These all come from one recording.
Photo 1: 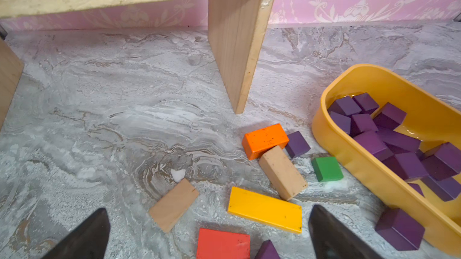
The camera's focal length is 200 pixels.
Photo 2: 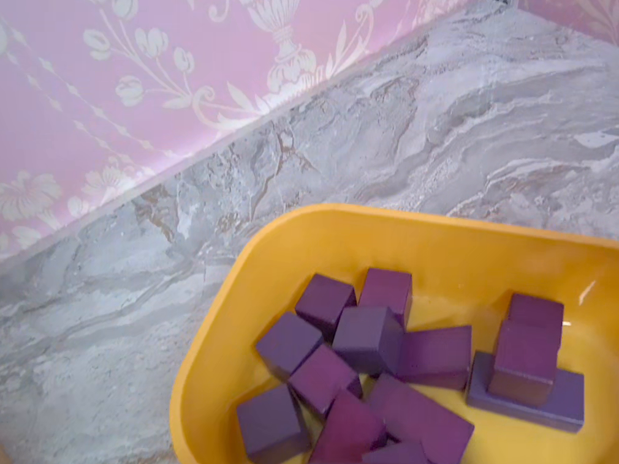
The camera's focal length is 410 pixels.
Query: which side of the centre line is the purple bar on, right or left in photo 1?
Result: Right.
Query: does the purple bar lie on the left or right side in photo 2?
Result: Right.
